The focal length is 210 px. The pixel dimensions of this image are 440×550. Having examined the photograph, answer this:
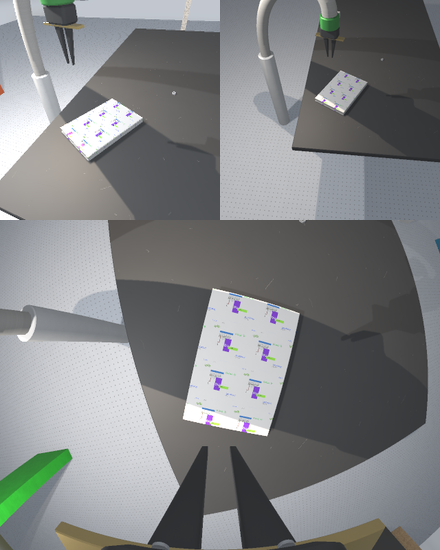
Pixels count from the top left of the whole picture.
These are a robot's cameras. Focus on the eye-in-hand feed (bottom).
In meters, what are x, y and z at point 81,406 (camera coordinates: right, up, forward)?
(-0.828, -0.129, 1.033)

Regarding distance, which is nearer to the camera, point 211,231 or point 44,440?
point 211,231

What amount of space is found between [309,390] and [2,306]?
2.043 metres

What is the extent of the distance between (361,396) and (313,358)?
163 mm

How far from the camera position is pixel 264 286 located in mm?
352

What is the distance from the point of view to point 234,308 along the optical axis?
33.9 centimetres

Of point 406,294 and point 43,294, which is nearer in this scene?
point 406,294

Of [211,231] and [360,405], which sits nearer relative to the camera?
[211,231]

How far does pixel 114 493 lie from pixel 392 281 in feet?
5.711

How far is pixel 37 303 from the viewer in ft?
2.961

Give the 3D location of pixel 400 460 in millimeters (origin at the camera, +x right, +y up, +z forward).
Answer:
(1576, -657, 1220)

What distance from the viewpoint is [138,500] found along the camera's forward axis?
3.800 ft

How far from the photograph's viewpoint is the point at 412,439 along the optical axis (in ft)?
3.915

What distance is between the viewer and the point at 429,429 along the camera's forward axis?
3.924 ft

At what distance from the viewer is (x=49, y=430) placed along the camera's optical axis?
105.2 centimetres

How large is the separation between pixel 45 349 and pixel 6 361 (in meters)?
0.530

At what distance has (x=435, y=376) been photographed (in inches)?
43.53

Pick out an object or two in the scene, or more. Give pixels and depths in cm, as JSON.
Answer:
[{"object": "book", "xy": [240, 363], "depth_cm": 35.6}]
